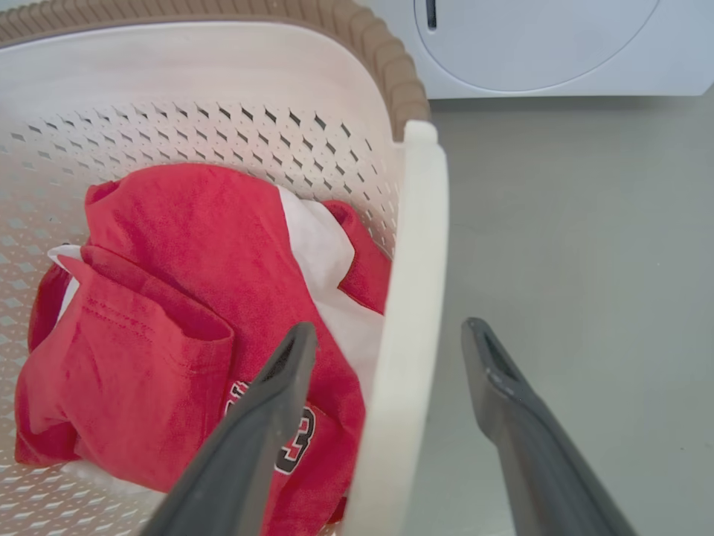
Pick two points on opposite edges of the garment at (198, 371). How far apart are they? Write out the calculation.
Actual span ~ 16.3 cm
Edge pixels: (163, 491), (255, 179)
Span in pixels = sqrt((255 - 163)**2 + (491 - 179)**2) = 325 px
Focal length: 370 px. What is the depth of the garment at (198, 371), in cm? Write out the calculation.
Distance from the camera = focal length * actual span / span in pixels = 370 * 16.3 / 325 = 18.6 cm
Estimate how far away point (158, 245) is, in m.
0.193
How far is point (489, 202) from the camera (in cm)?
24.5
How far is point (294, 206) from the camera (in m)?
0.178
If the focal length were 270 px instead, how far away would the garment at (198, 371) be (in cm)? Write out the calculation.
Distance from the camera = focal length * actual span / span in pixels = 270 * 16.3 / 325 = 13.5 cm
